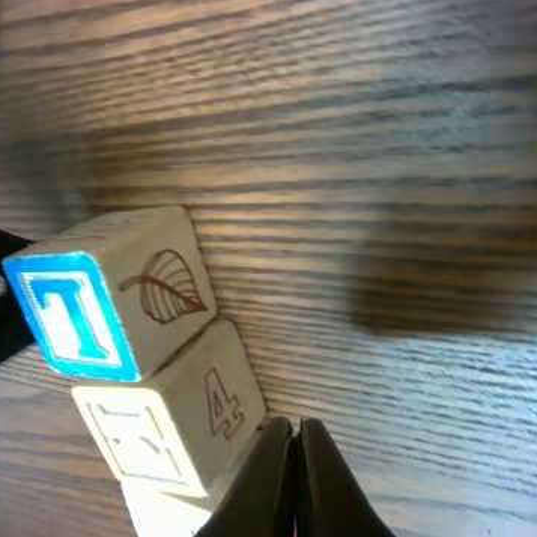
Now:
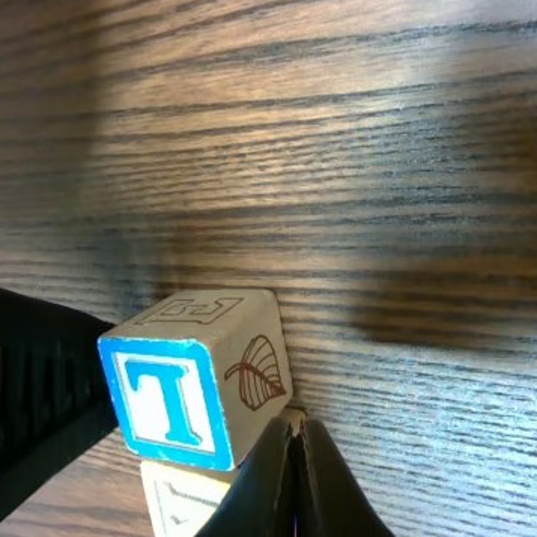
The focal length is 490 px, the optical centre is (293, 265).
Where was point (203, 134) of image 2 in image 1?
[131, 38]
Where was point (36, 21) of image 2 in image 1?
out of view
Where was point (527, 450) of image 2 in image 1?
[479, 366]
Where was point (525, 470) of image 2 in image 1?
[477, 386]
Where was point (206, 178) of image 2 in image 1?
[139, 88]
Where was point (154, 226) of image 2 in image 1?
[93, 145]
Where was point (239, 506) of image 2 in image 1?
on the gripper
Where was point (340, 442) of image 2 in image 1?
[295, 365]
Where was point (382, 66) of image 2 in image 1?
out of view
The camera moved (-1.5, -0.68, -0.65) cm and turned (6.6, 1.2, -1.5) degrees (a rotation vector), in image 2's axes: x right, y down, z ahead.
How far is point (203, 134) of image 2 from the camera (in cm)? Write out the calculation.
Match in image 1: (131, 38)
Lens distortion: small
Corrected for the turn = (131, 38) rotated by (-6.6, -1.2, 1.5) degrees = (132, 98)
Parallax in x = 132 - 203 = -71 px
Pixels from centre = 132 - 293 = -161 px
Depth = (focal length * move right - pixels from centre * move ahead) / parallax = (490 * (-1.5) - (-161) * (-0.65)) / (-71) = (-735 - 104.65) / (-71) = -839.65 / (-71) = 11.8 cm
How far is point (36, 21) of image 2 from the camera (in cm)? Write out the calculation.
Match in image 1: out of view, so can't triangulate
Depth ~ 12.7 cm
